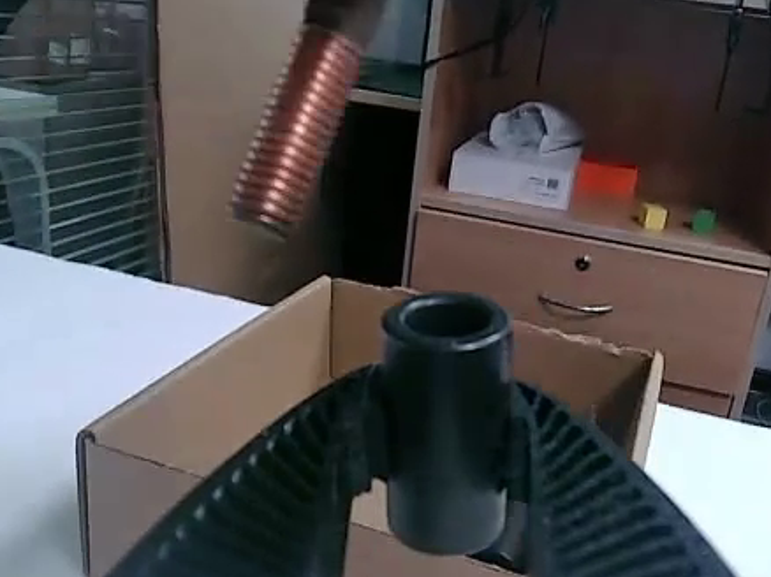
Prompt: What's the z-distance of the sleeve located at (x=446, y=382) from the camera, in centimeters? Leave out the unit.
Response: 12.2

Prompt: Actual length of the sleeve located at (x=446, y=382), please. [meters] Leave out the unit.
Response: 0.045

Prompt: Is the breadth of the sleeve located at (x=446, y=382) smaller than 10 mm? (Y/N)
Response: N

